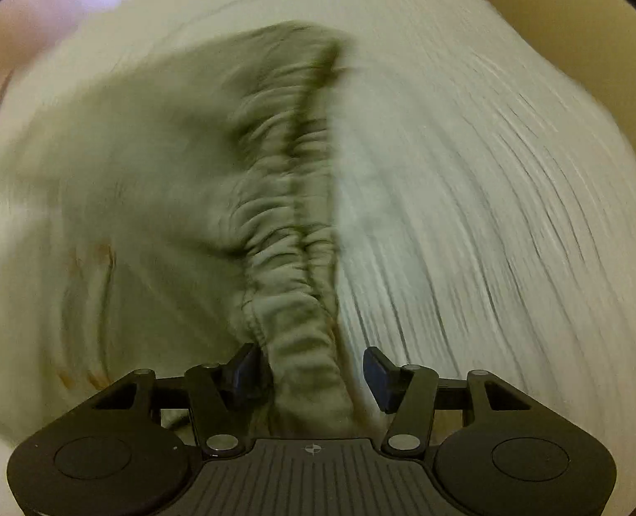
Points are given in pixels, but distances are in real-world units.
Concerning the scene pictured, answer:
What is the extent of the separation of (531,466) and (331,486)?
0.137 feet

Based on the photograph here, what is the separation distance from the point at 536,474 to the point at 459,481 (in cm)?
1.8

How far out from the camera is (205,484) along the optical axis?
0.042 meters

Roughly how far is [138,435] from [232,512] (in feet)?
0.100

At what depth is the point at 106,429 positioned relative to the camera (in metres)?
0.051

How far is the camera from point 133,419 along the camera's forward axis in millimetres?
58

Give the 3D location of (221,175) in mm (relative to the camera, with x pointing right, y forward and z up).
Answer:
(-61, 191, 55)

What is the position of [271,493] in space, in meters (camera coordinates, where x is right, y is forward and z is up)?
(-0.008, 0.042, -0.040)

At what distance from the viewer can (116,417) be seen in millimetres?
57

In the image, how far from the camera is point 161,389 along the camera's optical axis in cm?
7.7

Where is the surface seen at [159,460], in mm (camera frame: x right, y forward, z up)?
(-31, 46, -39)

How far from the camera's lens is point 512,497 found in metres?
0.035

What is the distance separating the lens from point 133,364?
0.147m

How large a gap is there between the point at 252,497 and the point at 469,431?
49mm

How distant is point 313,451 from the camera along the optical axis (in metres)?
0.055

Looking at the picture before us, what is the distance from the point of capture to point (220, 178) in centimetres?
18.9
